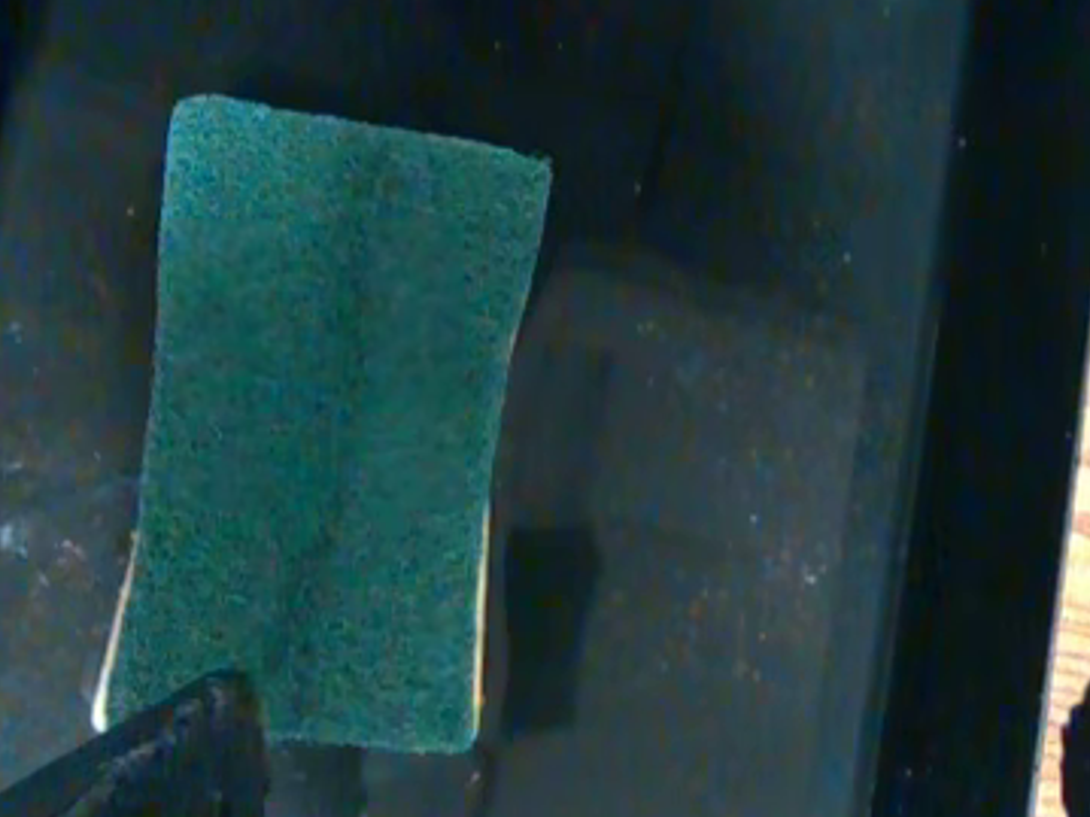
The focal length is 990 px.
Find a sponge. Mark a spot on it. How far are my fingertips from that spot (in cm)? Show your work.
Where the fingertips would meet: at (656, 727), depth ≈ 9.5 cm
Sponge: at (350, 229), depth ≈ 14.4 cm
Ahead = object depth − fingertip depth = 14.4 − 9.5 = 4.9 cm
Right of the fingertips ≈ -4.5 cm
Down from the fingertips ≈ -5.6 cm
Total distance = √(ahead² + right² + down²) = √(4.9² + (-4.5)² + (-5.6)²) = 8.7 cm
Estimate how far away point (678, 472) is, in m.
0.190
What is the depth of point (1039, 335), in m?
0.184
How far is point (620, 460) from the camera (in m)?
0.186
